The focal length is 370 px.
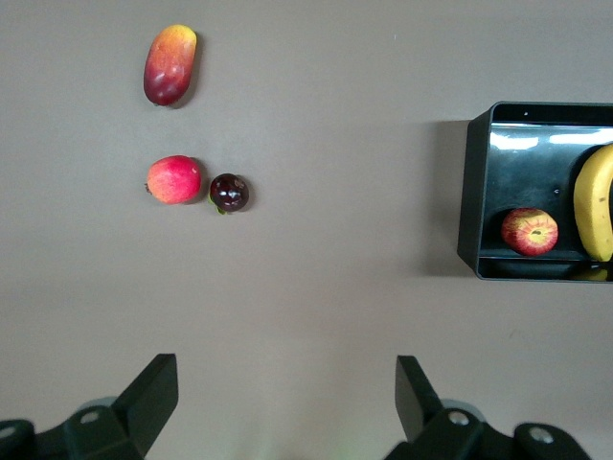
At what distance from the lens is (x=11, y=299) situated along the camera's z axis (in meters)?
0.661

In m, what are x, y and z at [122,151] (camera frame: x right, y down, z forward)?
(-0.311, -0.136, 0.611)

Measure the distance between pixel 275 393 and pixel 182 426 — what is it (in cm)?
19.1

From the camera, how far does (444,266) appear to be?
62.0cm

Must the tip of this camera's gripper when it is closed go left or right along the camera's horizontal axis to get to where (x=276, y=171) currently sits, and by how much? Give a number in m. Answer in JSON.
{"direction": "left", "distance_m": 0.044}

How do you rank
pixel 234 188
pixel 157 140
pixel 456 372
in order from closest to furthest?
1. pixel 234 188
2. pixel 157 140
3. pixel 456 372

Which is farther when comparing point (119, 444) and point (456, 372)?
point (456, 372)

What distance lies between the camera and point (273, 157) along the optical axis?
602 millimetres

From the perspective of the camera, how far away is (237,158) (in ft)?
1.985

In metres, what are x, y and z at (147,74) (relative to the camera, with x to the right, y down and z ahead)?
(-0.237, -0.234, 0.540)

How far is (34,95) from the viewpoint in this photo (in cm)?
60.2

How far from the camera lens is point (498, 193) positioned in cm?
59.7

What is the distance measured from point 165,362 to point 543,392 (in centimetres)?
72.7

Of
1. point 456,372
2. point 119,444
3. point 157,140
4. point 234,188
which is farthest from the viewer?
point 456,372

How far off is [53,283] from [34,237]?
0.283 feet

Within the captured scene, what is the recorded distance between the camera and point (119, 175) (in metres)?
0.618

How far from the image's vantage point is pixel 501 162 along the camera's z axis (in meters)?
0.589

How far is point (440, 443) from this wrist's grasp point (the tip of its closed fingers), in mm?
85

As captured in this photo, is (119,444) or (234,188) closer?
(119,444)

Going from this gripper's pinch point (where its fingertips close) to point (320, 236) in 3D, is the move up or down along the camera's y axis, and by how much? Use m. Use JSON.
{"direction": "up", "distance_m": 0.059}

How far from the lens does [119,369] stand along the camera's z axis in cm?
67.5

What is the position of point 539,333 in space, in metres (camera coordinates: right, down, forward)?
(0.395, 0.171, 0.631)

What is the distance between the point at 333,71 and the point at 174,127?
27.1 centimetres

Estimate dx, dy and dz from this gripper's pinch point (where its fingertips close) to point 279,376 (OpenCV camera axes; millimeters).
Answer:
(-44, 192, 499)

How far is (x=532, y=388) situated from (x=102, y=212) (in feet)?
2.649

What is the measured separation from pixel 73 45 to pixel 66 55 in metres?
0.019
